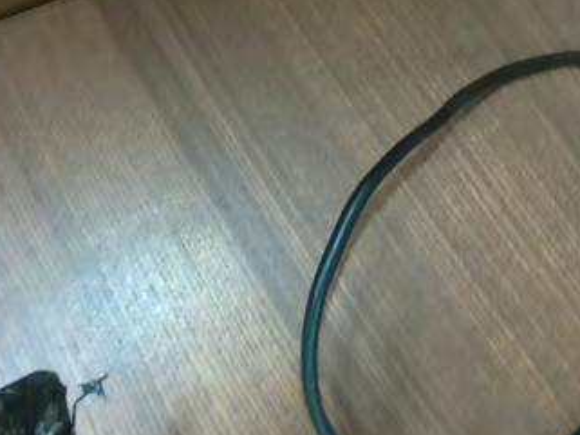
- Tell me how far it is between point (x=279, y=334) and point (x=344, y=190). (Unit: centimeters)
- ~6.1 cm
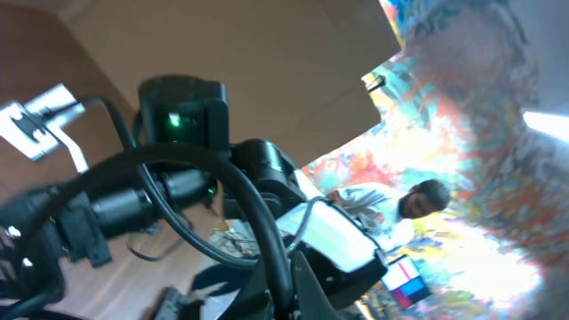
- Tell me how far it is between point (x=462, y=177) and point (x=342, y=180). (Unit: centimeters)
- ~102.8 cm
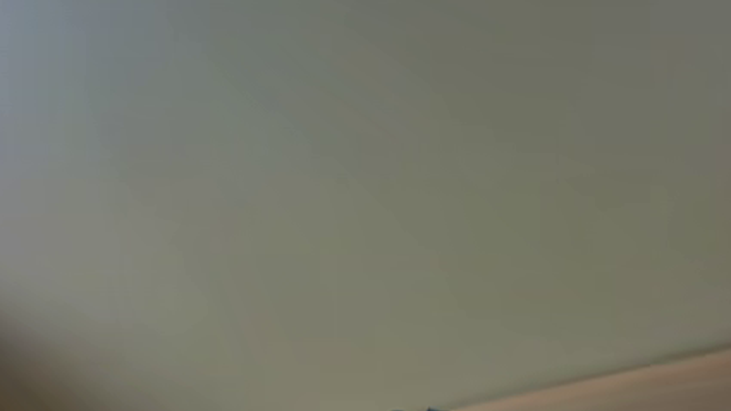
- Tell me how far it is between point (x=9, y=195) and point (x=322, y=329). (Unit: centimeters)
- ~40.2 cm
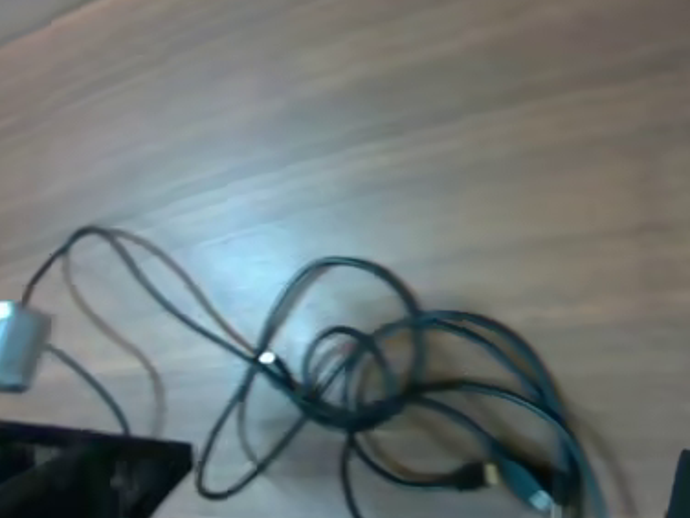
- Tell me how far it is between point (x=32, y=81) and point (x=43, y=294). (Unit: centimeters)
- ~23.3 cm
